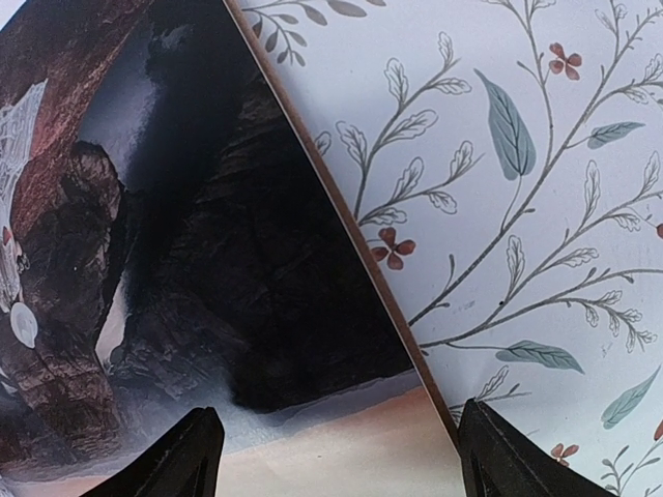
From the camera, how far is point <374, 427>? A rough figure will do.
It's 100 mm away.
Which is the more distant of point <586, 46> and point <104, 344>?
point <104, 344>
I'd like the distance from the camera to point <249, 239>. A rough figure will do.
I'd estimate 101 mm.
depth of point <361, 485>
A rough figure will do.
Somewhere near 101 mm.
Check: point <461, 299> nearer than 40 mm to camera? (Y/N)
N
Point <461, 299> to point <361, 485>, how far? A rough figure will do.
Somewhere around 71 mm.
